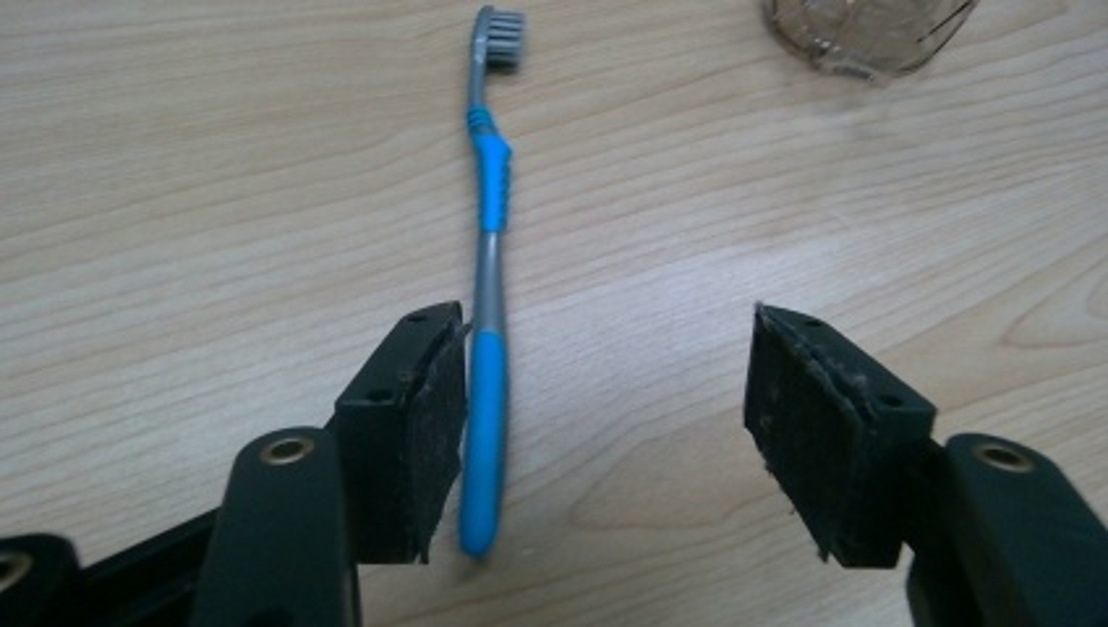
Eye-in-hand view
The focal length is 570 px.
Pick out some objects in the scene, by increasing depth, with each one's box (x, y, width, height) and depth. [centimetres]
clear glass cup: [766, 0, 211, 81]; 18.1 cm
blue toothbrush: [460, 5, 65, 551]; 19.4 cm

